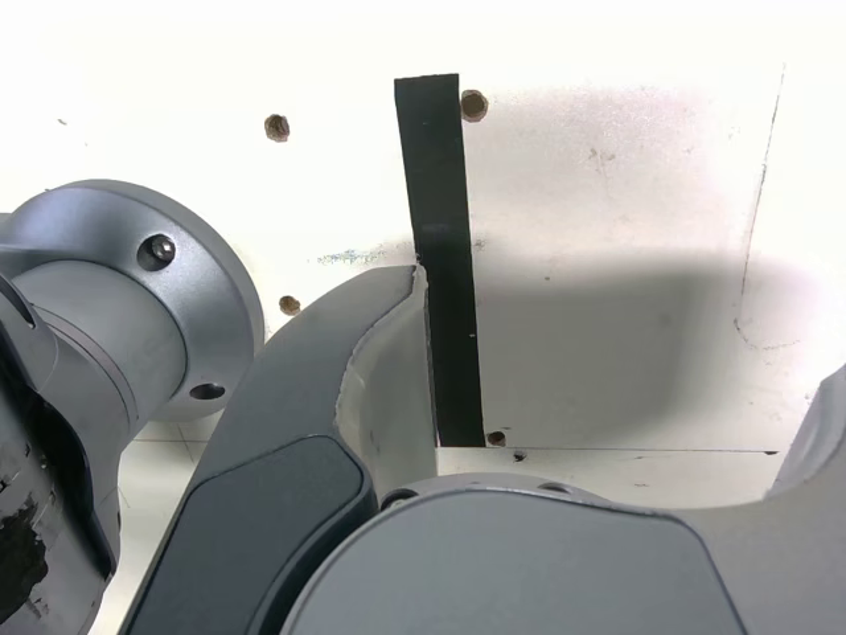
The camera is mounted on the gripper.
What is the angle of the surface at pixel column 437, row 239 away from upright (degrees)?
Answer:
90
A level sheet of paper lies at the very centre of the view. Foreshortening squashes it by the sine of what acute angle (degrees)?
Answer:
59
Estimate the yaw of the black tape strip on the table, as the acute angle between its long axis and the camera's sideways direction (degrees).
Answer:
83
